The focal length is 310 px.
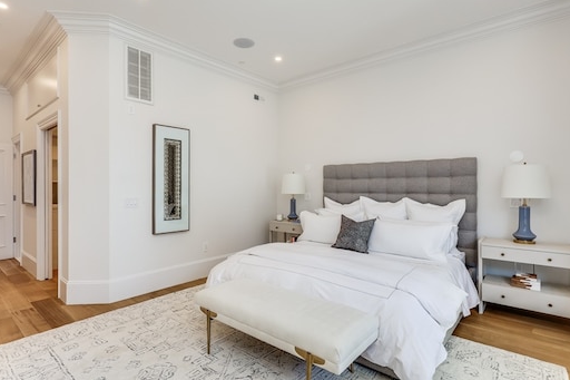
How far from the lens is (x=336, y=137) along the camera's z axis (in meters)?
4.85

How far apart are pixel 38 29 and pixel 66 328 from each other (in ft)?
11.1

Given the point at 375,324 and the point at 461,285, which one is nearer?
the point at 375,324

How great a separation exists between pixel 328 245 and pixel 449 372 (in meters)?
1.66

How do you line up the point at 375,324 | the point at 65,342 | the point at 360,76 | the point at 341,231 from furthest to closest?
the point at 360,76
the point at 341,231
the point at 65,342
the point at 375,324

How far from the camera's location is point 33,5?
10.1 feet

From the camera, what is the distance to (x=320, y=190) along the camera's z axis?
5.06 m

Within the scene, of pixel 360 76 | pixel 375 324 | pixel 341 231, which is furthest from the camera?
pixel 360 76

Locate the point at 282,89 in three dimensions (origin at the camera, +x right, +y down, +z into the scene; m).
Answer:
(-0.05, -1.80, 5.57)

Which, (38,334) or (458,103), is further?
(458,103)

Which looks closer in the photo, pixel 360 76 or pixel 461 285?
pixel 461 285

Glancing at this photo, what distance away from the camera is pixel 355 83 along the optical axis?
462cm

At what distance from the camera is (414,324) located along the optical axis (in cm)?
197

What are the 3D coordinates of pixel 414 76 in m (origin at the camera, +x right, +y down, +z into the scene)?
(1.69, -1.48, 4.08)

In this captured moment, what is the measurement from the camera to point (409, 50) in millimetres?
4047

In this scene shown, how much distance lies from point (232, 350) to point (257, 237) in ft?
9.49

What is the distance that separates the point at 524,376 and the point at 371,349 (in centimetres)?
113

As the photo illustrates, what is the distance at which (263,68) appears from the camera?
4.82 m

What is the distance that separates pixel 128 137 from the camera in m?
3.63

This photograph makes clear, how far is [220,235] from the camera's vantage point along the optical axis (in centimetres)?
474

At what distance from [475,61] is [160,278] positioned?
464 centimetres

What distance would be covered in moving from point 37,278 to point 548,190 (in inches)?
250

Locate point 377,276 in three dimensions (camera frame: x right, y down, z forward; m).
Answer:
(0.71, 0.66, 2.38)
